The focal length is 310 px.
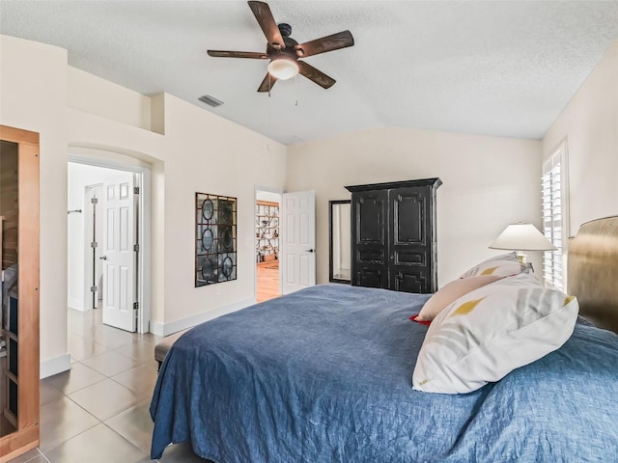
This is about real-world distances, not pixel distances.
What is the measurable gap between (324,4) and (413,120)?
8.31 ft

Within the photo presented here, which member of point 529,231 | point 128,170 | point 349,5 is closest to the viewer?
point 349,5

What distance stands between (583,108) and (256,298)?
15.8 feet

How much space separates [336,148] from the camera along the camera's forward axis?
5520mm

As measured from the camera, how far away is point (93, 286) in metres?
5.00

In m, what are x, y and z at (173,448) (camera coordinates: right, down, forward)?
(-0.79, 1.27, 1.81)

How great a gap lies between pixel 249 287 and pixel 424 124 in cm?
368

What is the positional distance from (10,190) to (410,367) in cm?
234

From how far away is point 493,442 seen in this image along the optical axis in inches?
36.9

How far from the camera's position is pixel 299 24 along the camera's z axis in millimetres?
2375

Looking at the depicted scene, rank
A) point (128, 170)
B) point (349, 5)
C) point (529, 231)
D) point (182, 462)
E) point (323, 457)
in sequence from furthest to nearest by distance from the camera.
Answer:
point (128, 170) > point (529, 231) > point (349, 5) > point (182, 462) > point (323, 457)

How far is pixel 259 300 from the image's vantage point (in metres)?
5.75

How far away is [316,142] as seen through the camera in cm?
573

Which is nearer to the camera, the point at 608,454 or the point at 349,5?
the point at 608,454

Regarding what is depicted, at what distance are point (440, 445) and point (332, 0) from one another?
2.48m

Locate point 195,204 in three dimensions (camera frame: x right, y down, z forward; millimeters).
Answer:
(-1546, -362, 4215)

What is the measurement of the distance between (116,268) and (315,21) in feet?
12.5

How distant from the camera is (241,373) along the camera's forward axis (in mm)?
1391

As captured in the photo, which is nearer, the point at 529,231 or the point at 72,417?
the point at 72,417

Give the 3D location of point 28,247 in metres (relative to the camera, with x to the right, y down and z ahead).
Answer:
(-1.61, 0.09, 1.78)

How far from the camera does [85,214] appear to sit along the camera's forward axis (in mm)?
4969

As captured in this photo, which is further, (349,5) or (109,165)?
(109,165)

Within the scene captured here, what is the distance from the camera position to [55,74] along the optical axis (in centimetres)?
281
